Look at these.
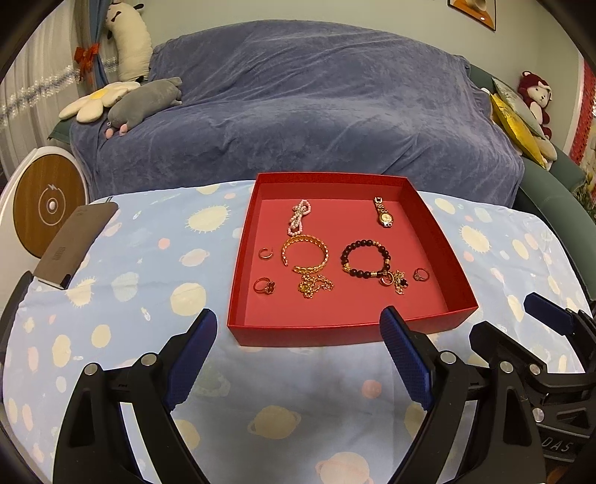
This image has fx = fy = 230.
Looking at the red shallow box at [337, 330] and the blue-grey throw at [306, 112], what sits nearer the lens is the red shallow box.
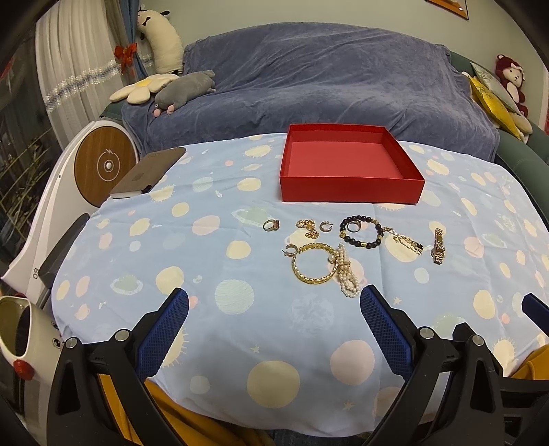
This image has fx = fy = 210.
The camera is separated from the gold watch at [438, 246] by 247 mm.
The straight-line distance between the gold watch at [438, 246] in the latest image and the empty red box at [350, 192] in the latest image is 165 mm.
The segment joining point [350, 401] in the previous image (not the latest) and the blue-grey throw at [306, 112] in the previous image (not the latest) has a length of 840 mm.
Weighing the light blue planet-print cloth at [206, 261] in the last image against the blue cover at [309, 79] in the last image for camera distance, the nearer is the light blue planet-print cloth.
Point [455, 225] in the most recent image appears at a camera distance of 270 mm.
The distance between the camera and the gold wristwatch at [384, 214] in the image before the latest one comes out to 329 mm.
